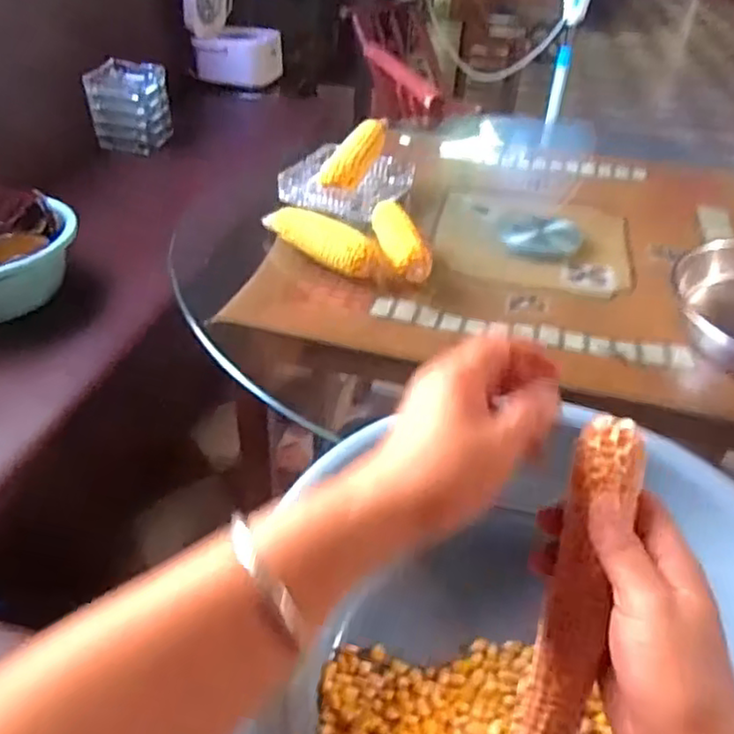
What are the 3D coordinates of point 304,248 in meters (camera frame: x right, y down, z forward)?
(-0.073, -0.140, 0.757)

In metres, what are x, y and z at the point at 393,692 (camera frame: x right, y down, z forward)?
(0.018, 0.217, 0.452)

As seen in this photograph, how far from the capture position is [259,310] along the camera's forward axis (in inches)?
27.91

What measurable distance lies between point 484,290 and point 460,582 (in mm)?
384

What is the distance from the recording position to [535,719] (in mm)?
337

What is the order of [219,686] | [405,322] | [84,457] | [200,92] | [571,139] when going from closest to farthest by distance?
[219,686], [405,322], [84,457], [200,92], [571,139]

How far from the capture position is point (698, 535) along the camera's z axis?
1.384 feet

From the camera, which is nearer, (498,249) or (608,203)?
(498,249)

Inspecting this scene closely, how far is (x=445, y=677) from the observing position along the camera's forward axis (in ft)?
1.506

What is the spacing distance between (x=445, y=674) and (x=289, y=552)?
9.19 inches

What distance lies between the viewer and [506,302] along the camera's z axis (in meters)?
0.761

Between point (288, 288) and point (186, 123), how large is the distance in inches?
56.58

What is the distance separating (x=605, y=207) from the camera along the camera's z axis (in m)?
0.963

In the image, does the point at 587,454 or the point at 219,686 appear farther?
the point at 587,454

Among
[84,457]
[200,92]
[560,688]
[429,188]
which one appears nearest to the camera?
[560,688]

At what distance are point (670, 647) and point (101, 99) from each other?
154.9 centimetres

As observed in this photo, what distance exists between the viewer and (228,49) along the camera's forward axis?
1.846 metres

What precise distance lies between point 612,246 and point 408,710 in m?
0.653

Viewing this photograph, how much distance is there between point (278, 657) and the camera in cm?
28.6

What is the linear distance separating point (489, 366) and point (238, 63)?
72.38 inches

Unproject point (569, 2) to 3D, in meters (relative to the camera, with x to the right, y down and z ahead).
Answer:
(0.671, -1.213, 2.135)

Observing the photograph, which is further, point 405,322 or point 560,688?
point 405,322

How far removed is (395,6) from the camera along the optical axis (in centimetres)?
215.4
